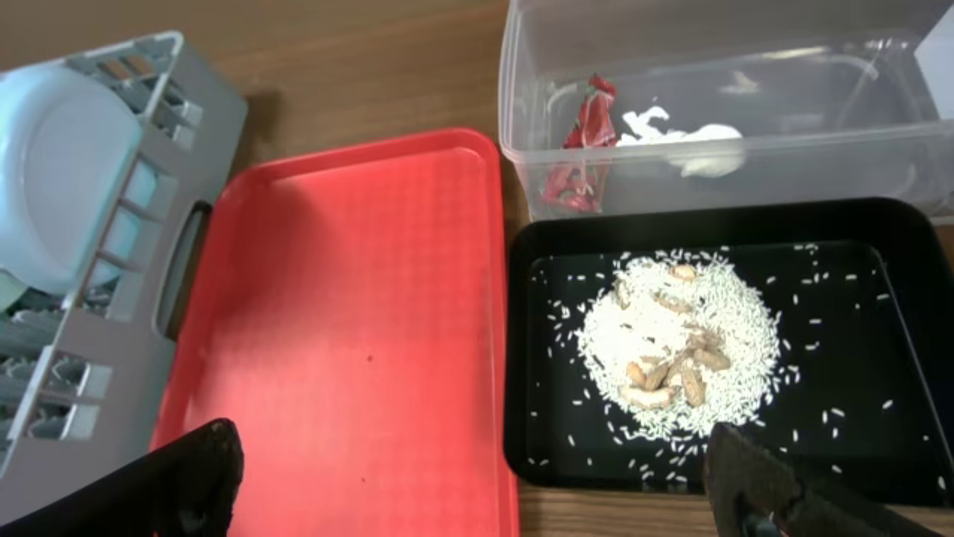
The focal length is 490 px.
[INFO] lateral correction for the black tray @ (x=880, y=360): right: 10.3 in
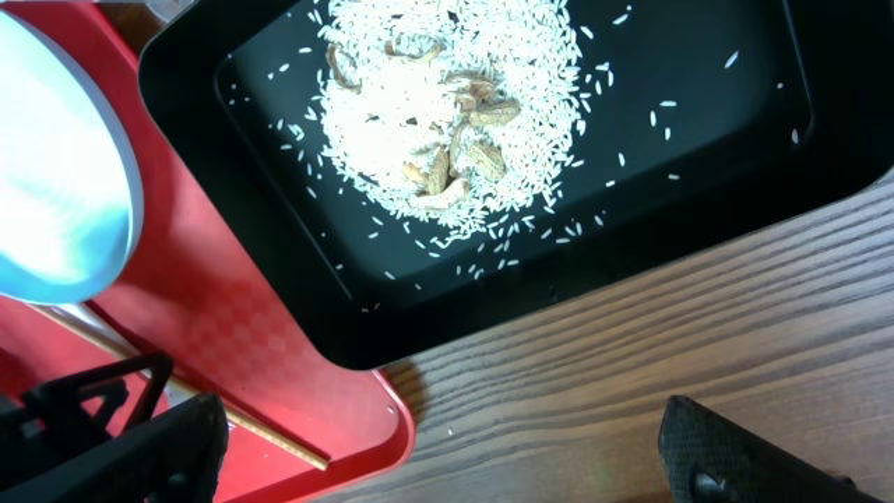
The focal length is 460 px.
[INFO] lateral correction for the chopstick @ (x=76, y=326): left: 10.2 in
